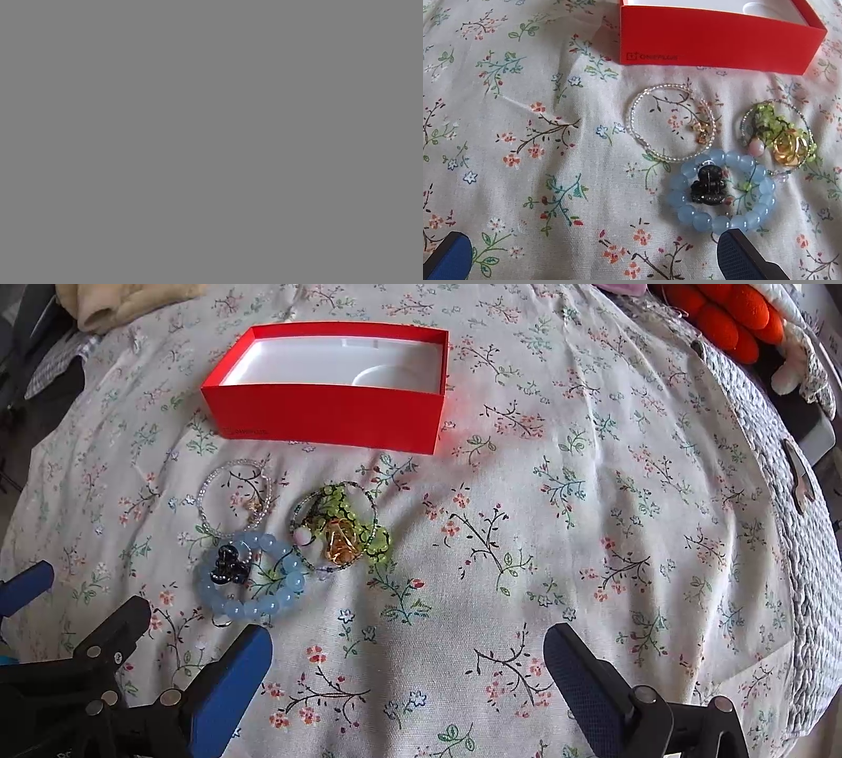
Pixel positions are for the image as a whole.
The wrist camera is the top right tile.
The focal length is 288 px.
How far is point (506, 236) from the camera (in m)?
0.17
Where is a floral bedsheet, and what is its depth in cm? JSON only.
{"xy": [477, 115], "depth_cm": 21.1}
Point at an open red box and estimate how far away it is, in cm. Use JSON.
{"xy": [713, 41], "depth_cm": 20.2}
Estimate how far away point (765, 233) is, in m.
0.16
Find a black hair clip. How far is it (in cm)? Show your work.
Location: (706, 189)
Endpoints: (709, 163), (709, 205)
Size in the image = 205 - 163 = 42 px
True size ≈ 2.6 cm
Distance from the camera = focal length * true size / size in the image = 288 * 2.6 / 42 = 17.8 cm
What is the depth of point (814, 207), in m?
0.16
